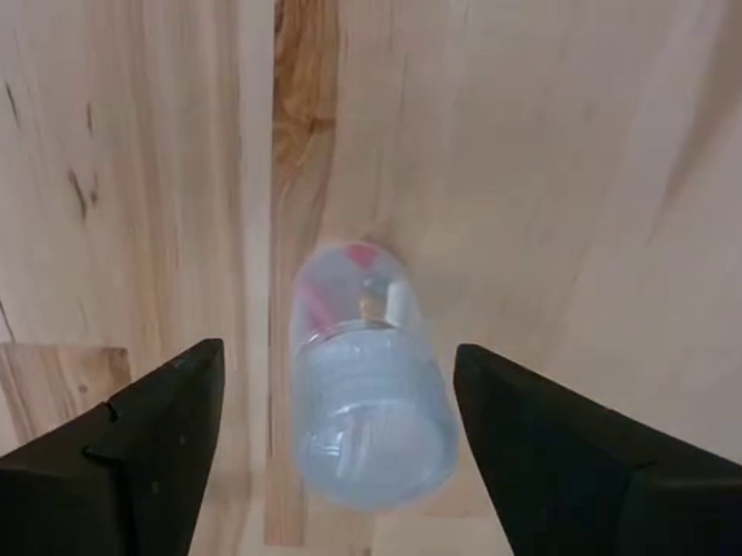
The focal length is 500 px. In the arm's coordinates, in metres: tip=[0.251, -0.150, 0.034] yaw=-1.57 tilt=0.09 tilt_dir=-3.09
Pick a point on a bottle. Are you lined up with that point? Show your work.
Bottle: pixel (376, 434)
Going straight down, the gripper lands at: (348, 369)
Error right in the picture ~ 0.005 m
Error up in the picture ~ -0.010 m
Picture right, in the arm's axes = (cos(yaw), sin(yaw)) = (cos(-1.57), sin(-1.57)) = (0.001, -1.000)
Picture up, in the arm's axes = (-sin(yaw), cos(yaw)) = (1.000, 0.001)
Move = error right * picture right + error up * picture up = 0.005 * (0.001, -1.000) + (-0.010) * (1.000, 0.001) = (-0.010, -0.005) m
Goal = tip + move = (0.251, -0.150) + (-0.010, -0.005) = (0.241, -0.155) m
Length of the move = sqrt((-0.010)**2 + (-0.005)**2) = 0.011 m
Lined up (within 0.02 m)? 0.011 < 0.02, so yes
